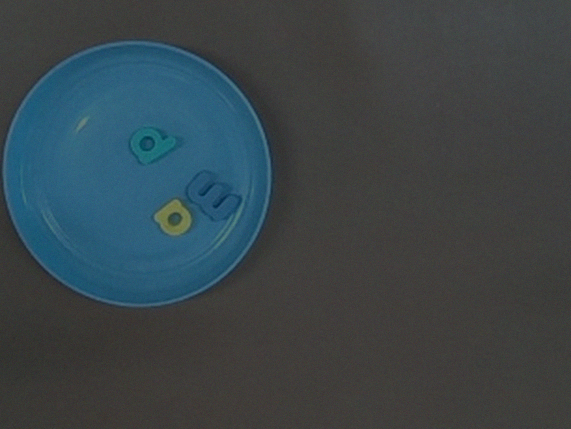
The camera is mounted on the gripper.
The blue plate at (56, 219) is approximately 199 millimeters in width.
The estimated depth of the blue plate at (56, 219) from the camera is 556 millimeters.
